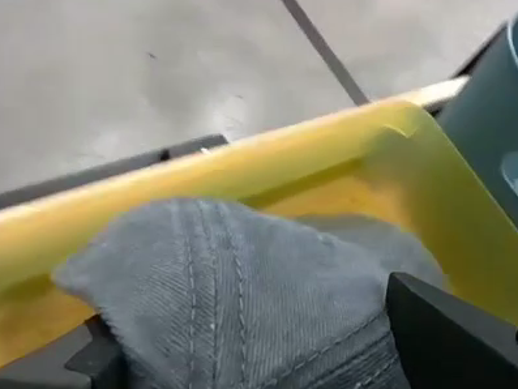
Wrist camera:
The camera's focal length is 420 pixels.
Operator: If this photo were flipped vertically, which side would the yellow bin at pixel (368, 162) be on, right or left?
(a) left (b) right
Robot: b
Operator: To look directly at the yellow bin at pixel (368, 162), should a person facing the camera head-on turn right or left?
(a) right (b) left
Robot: b
